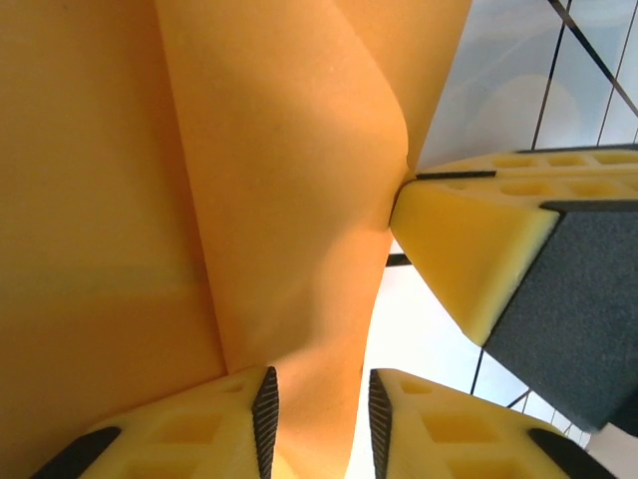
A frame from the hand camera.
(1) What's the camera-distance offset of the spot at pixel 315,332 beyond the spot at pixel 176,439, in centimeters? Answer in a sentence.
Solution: The spot at pixel 315,332 is more remote from the camera than the spot at pixel 176,439 by 3.3 cm.
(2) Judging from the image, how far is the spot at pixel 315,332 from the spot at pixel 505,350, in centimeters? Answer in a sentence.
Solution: Measured in 3D, the distance from the spot at pixel 315,332 to the spot at pixel 505,350 is 4.4 cm.
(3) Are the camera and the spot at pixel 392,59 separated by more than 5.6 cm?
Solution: yes
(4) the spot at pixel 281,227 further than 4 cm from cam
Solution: yes
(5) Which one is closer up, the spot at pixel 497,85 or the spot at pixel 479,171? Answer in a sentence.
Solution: Comparing the spot at pixel 497,85 with the spot at pixel 479,171, the nearer to the camera is the spot at pixel 479,171.
